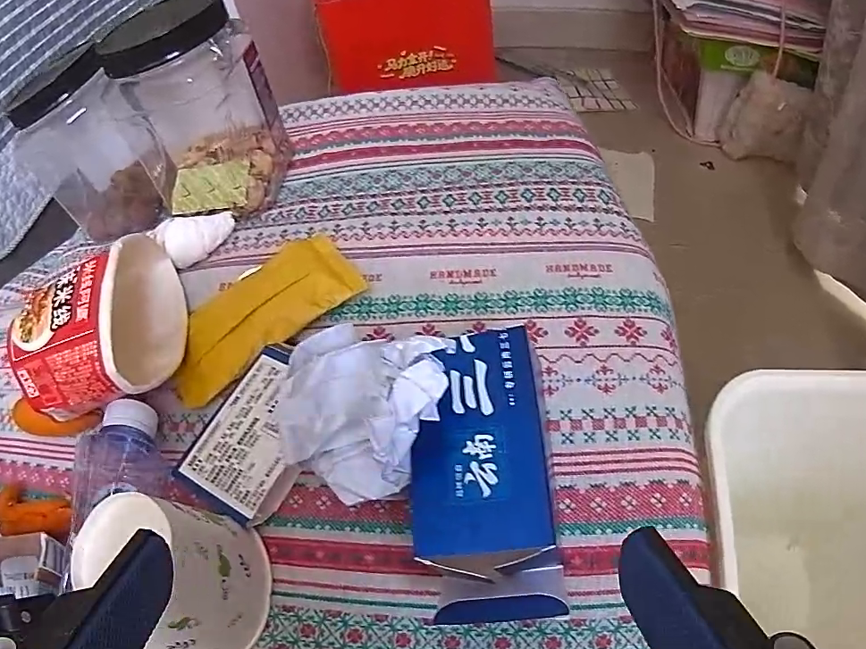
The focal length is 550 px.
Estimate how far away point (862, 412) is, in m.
0.254
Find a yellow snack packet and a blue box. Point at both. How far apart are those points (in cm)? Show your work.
Yellow snack packet: at (306, 277), depth ≈ 32.8 cm
Blue box: at (480, 491), depth ≈ 21.4 cm
Gap across the image ≈ 13.9 cm
Depth gap = 32.8 - 21.4 = 11.4 cm
Total distance = sqrt(gap across the image^2 + depth gap^2) = sqrt(13.9^2 + 11.4^2) = 18.0 cm
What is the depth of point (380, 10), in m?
0.662
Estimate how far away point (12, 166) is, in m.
0.541
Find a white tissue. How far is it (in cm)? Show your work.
Position in the image: (356, 398)
Edges: (346, 504), (370, 341)
Apparent size = sqrt((370 - 346)^2 + (504 - 341)^2) = 165 px
True size ≈ 7.4 cm
Depth = focal length * true size / apparent size = 550 * 7.4 / 165 = 24.7 cm
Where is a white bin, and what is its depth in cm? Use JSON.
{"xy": [808, 519], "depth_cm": 34.9}
